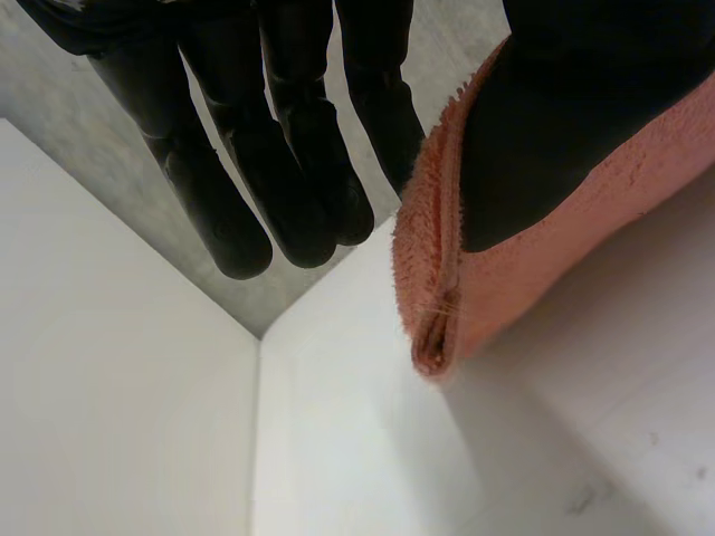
| the surface at (365, 280) vs the surface at (581, 432) depth delta | 37.7 centimetres. |
| the surface at (129, 195) vs the surface at (474, 466) depth delta | 38.8 centimetres. |
| the surface at (336, 351) distance to camera | 53.6 centimetres. |
| depth to the surface at (396, 331) | 47.7 centimetres. |
| camera depth of the surface at (88, 292) | 50.9 centimetres. |
| the surface at (129, 195) ↔ the surface at (474, 466) distance | 62.8 centimetres. |
| distance the surface at (88, 292) to the surface at (581, 432) | 51.8 centimetres. |
| range the surface at (396, 331) to the surface at (365, 280) | 16.4 centimetres. |
